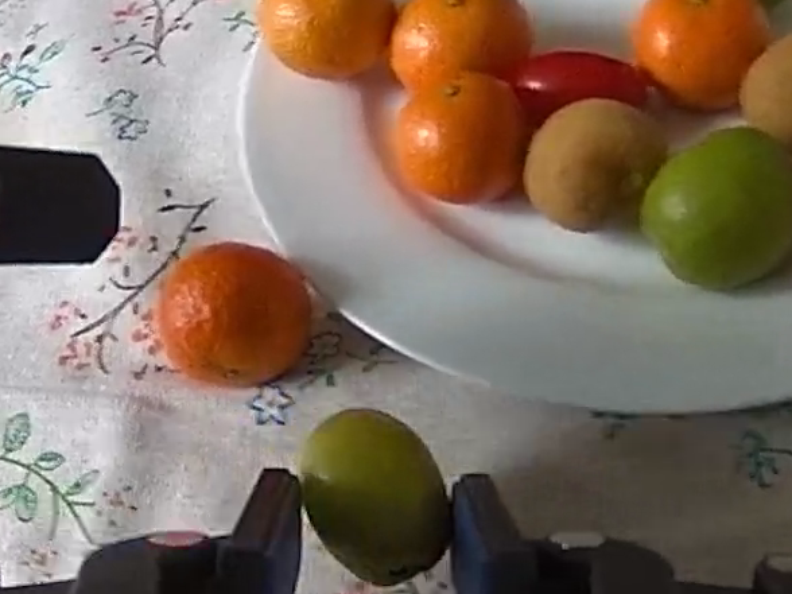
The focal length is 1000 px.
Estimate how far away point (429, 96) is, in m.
0.213
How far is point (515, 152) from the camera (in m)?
0.209
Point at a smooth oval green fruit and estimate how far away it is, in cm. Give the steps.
Position in the image: (377, 496)
Opposite edges: (331, 415), (417, 574)
Apparent span = √((417 - 331)² + (574 - 415)²) = 181 px
Physical span ≈ 2.5 cm
Distance = focal length × physical span / apparent span = 1000 × 2.5 / 181 = 13.8 cm
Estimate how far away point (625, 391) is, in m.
0.175
